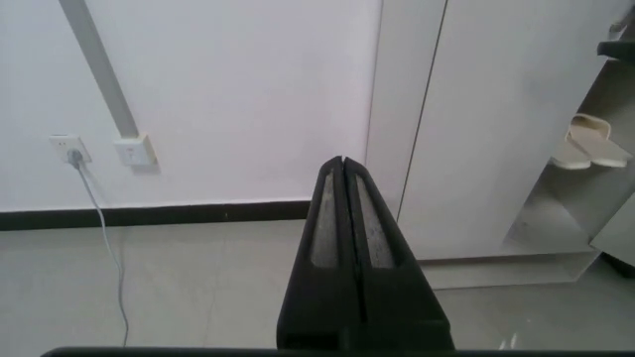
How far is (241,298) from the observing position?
2.313 ft

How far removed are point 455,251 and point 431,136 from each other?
296 millimetres

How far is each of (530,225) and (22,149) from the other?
1098mm

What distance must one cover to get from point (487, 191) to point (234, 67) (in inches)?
19.47

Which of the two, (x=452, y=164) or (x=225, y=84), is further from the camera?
(x=225, y=84)

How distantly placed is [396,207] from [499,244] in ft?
0.836

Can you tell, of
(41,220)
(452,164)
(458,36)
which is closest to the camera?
(458,36)

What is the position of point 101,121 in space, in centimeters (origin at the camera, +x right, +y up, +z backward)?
(-43.4, 12.0, -65.7)

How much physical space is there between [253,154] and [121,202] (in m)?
0.358

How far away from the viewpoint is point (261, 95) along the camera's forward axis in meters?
0.646

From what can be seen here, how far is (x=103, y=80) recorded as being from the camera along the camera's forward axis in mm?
591

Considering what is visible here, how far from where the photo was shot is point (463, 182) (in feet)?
1.651

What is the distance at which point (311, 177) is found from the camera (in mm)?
783

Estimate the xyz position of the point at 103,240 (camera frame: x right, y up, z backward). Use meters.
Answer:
(-0.528, -0.149, -0.804)

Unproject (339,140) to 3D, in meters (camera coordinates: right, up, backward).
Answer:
(0.054, 0.091, -0.728)

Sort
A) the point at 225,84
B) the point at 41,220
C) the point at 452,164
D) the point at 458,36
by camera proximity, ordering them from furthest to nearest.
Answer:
the point at 41,220, the point at 225,84, the point at 452,164, the point at 458,36

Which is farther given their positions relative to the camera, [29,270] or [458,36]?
[29,270]

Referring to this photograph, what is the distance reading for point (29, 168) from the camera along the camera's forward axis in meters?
0.715

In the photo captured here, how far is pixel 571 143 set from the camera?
1.932ft

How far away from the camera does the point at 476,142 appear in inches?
17.86

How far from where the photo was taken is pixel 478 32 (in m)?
0.354

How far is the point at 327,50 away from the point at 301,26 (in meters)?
0.064

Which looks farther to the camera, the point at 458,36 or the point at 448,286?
the point at 448,286
